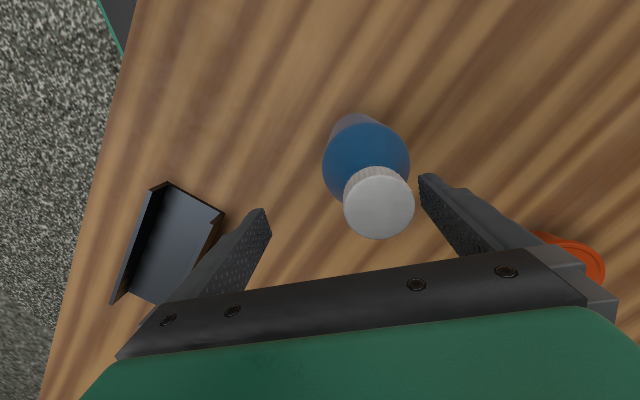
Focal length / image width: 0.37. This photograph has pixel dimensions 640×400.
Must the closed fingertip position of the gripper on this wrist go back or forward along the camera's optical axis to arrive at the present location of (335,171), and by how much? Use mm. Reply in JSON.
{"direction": "back", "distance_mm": 33}

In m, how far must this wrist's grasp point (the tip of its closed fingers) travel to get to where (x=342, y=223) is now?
0.172

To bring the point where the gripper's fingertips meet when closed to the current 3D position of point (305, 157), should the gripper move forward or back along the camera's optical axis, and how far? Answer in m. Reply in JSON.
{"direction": "forward", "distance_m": 0.140}

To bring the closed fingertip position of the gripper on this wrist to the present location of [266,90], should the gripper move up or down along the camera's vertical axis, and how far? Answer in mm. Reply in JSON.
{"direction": "up", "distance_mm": 134}

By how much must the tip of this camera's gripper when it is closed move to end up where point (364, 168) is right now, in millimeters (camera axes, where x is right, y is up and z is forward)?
(6, 19, -68)

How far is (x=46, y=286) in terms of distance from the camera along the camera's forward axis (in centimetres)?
162.2

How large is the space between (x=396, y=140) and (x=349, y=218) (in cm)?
7.2

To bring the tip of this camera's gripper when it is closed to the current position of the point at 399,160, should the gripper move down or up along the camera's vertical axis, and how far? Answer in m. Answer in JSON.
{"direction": "up", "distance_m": 0.028}

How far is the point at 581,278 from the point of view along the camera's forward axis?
67mm

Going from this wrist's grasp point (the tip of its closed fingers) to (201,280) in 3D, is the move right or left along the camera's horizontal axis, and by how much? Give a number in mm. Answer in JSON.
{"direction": "left", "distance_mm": 67}

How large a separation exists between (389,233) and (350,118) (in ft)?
0.463

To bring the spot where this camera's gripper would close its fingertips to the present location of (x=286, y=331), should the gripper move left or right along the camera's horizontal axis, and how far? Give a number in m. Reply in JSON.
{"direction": "left", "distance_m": 0.023}

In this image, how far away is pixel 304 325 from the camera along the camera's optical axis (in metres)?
0.061

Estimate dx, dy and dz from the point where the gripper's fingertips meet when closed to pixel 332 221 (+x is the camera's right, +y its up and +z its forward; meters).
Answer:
(0.003, -0.025, 0.169)

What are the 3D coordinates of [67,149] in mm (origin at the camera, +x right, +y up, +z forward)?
(-1255, 251, 1273)

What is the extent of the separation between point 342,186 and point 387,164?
27 mm

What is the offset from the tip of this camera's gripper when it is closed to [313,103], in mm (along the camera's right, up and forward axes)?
(-22, 119, 116)

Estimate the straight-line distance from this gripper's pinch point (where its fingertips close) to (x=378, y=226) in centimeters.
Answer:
7.6

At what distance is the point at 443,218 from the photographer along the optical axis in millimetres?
134

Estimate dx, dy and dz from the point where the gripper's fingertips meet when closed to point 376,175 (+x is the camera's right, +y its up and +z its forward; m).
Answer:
(0.008, 0.015, -0.082)
